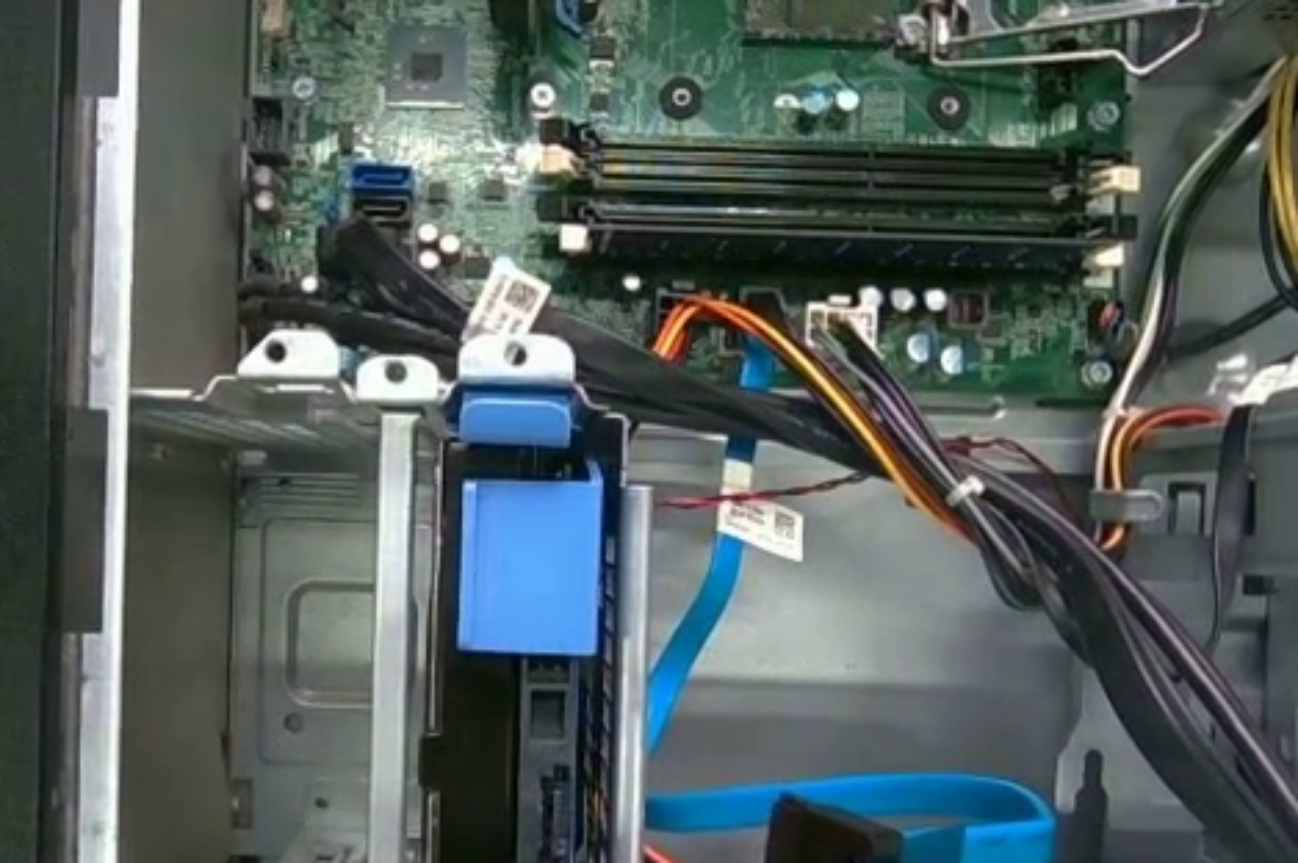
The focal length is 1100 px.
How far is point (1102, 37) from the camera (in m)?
0.299
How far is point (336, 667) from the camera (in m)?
0.318
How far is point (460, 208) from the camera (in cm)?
30.5
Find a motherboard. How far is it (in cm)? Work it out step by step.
Position in the image: (637, 70)
Edges: (255, 85), (1123, 126)
Apparent size = sqrt((1123 - 255)**2 + (126 - 85)**2) = 869 px
Actual size ~ 24.3 cm
Distance = focal length * actual size / apparent size = 1100 * 24.3 / 869 = 30.8 cm
